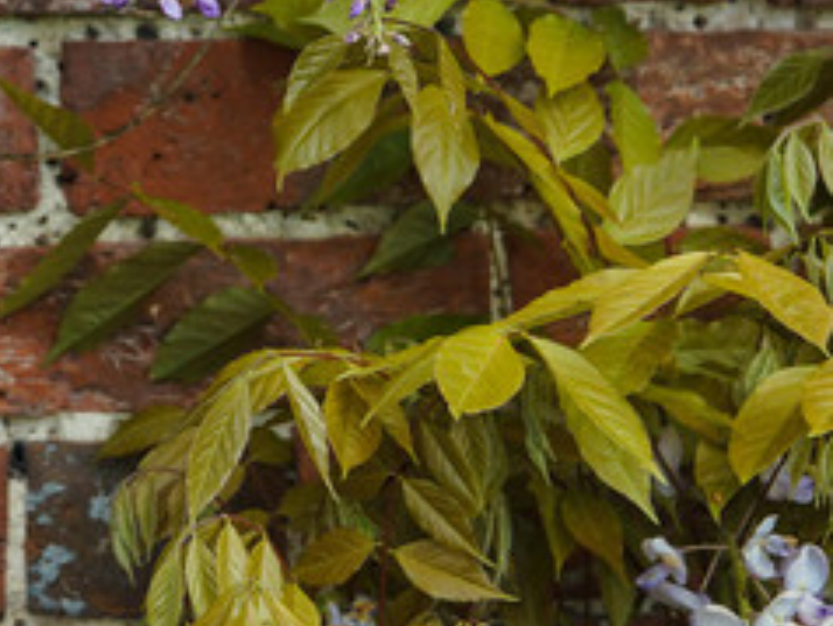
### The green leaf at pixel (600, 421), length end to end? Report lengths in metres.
Approx. 0.07 meters.

